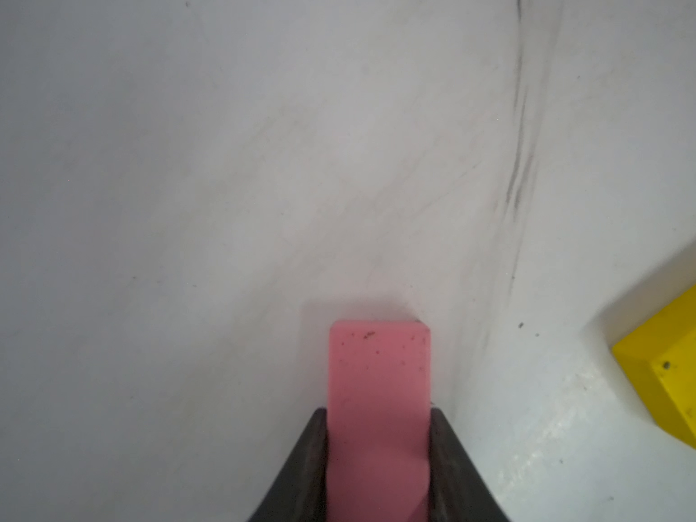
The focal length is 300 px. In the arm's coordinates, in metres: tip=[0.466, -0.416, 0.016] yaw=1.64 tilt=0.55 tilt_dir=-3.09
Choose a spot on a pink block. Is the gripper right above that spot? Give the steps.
Pink block: at (378, 475)
Going straight down, the gripper lands at: (379, 427)
Error right in the image ≈ -0.001 m
Error up in the image ≈ -0.008 m
Image right, in the arm's axes = (cos(yaw), sin(yaw)) = (cos(1.64), sin(1.64)) = (-0.069, 0.998)
Image up, in the arm's axes = (-sin(yaw), cos(yaw)) = (-0.998, -0.069)
Move = error right · image right + error up · image up = -0.001 · (-0.069, 0.998) + (-0.008) · (-0.998, -0.069) = (0.008, 0.000) m
New position = tip + move = (0.466, -0.416) + (0.008, 0.000) = (0.474, -0.416) m
Length of the move = √(0.008² + 0.000²) = 0.008 m
Lined up (within 0.02 m)? 0.008 < 0.02, so yes
